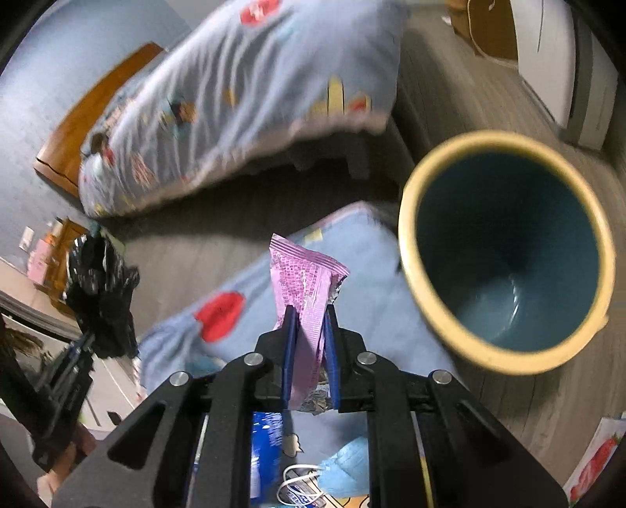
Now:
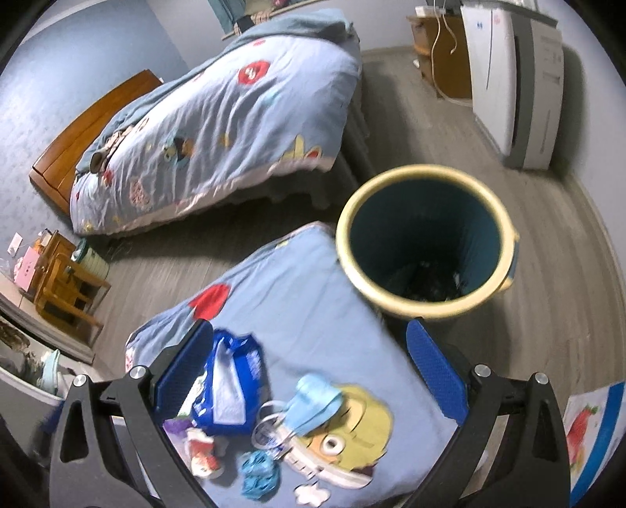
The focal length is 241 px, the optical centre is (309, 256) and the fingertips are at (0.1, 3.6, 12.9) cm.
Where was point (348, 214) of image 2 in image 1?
[413, 200]
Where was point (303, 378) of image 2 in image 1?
[345, 448]
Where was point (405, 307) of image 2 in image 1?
[494, 358]
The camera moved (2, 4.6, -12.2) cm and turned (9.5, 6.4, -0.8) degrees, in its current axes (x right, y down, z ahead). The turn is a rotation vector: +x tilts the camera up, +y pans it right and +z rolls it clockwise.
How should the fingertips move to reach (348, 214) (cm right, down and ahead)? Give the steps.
Match in image 1: (413, 200)
Lens distortion: too large to triangulate
Depth ≈ 35.7 cm
Right of the camera = (x - centre x) * depth / focal length = (348 - 309) * 35.7 / 241 = 5.8 cm
Down from the camera = (y - centre y) * depth / focal length = (214 - 256) * 35.7 / 241 = -6.2 cm
From the fingertips = (right, down, depth) - fingertips = (5.8, -6.2, 35.7) - (0.1, 3.6, 12.9) = (5.7, -9.8, 22.8) cm
If I closed now, would that point be between the fingertips? no
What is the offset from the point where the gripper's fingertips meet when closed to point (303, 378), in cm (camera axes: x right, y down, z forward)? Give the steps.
Match in image 1: (345, 448)
Lens distortion: too large to triangulate
Depth ≈ 24.9 cm
Right of the camera ≈ -0.7 cm
Down from the camera ≈ 14.0 cm
From the fingertips = (right, down, depth) - fingertips = (-0.7, 14.0, 24.9) - (0.1, 3.6, 12.9) = (-0.8, 10.4, 12.0) cm
If I closed now, would that point be between the fingertips? no
